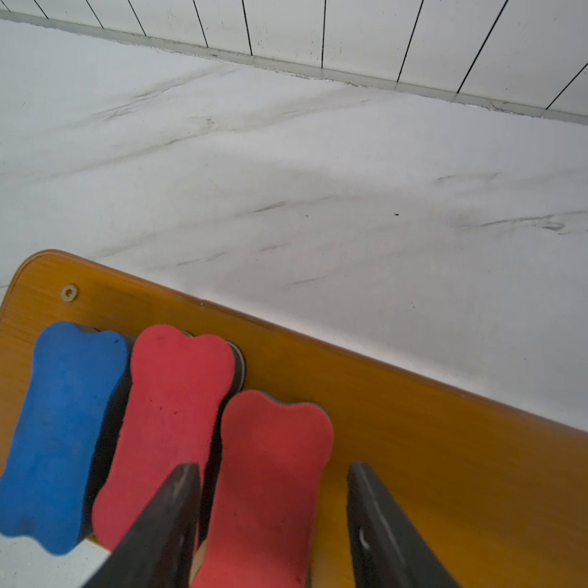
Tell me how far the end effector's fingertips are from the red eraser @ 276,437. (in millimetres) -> 14 mm.
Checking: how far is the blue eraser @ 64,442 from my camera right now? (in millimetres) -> 115 mm.
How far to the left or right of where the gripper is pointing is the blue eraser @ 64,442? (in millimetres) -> 73 mm left.
